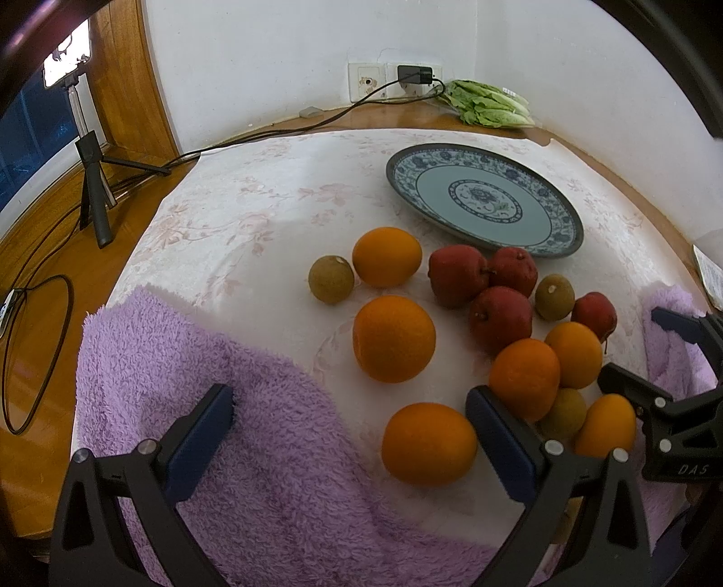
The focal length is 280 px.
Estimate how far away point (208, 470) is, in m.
0.079
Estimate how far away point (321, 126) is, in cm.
35.6
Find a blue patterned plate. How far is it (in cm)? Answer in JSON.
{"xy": [485, 198], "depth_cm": 20.2}
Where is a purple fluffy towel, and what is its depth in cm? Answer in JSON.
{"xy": [284, 506], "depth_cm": 7.2}
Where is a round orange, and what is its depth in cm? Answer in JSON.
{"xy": [387, 255], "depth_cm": 13.3}
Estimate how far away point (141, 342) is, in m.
0.110
